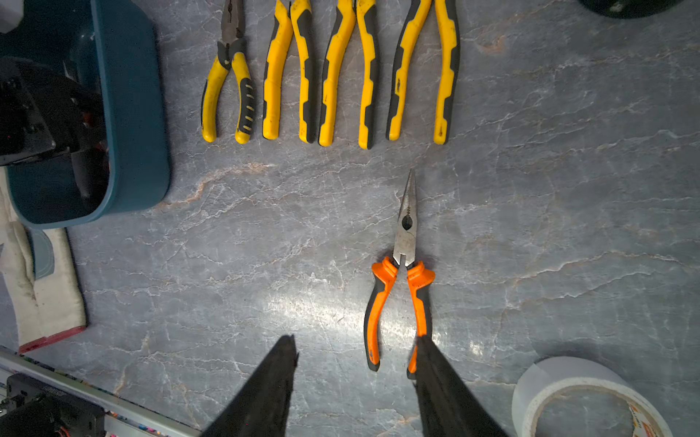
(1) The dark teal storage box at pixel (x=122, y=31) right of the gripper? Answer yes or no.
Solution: No.
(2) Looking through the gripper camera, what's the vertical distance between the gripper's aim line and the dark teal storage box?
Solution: Up 12.9 cm.
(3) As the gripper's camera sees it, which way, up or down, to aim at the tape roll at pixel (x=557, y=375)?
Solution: Down.
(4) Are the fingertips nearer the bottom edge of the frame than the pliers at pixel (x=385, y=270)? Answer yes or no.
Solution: Yes.
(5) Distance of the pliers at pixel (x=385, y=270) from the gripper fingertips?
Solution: 11.7 cm.
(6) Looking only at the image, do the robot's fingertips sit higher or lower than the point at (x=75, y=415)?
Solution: Higher.
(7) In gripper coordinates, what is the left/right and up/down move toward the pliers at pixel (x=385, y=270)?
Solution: Right 2.7 cm, down 4.7 cm.
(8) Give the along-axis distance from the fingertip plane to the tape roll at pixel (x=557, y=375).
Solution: 4.9 cm.
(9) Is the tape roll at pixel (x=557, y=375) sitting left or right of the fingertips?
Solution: Right.
